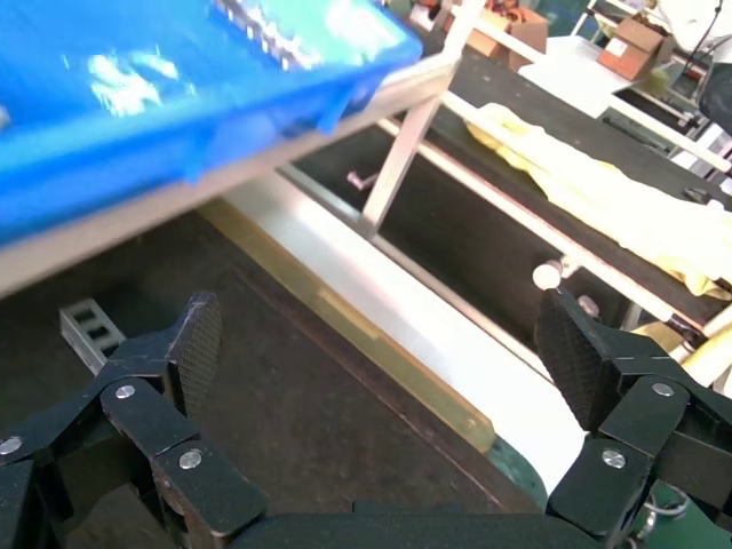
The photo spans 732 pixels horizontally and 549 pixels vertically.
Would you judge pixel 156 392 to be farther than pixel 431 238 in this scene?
No

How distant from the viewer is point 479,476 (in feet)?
1.527

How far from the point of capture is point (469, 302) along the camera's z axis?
1.248 metres

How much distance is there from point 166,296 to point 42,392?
0.131 metres

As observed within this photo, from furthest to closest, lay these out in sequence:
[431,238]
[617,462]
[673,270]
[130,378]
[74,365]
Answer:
[431,238]
[673,270]
[74,365]
[130,378]
[617,462]

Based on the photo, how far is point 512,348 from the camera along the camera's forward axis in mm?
1174

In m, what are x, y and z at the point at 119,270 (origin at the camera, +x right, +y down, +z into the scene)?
(-0.228, -0.004, 0.451)

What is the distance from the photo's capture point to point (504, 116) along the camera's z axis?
1.064 meters

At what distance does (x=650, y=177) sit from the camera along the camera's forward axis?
1.219 metres

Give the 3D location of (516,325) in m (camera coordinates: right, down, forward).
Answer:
(0.382, 0.130, 1.280)

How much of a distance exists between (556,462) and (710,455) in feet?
1.810

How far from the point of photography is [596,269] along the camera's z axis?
3.093 feet

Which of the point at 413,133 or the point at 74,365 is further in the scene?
the point at 413,133

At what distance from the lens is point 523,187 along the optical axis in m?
0.992

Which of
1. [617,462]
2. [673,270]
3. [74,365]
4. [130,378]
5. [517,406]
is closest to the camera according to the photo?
[617,462]

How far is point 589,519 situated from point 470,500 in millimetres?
414

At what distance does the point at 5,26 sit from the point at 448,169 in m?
0.848

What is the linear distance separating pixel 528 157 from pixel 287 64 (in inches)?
26.57

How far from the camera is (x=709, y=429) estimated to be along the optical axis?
0.339ft

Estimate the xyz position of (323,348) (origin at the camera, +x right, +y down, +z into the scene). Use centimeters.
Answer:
(-4.3, 7.3, 48.9)

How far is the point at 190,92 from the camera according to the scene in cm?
32.9

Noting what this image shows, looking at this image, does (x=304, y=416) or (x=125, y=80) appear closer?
(x=125, y=80)

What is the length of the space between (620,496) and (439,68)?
0.555 metres
